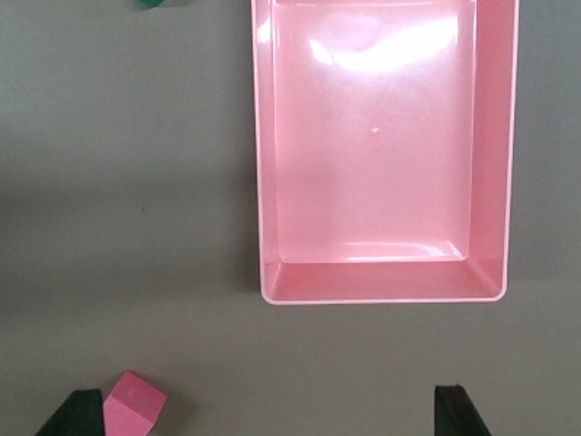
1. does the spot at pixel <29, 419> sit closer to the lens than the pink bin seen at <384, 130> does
no
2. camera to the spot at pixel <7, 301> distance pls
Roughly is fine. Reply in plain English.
Around 69 cm.
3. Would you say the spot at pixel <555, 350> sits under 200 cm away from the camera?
yes
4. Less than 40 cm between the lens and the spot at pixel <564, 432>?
no
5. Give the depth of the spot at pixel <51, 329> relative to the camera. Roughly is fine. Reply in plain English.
Maybe 69 cm.
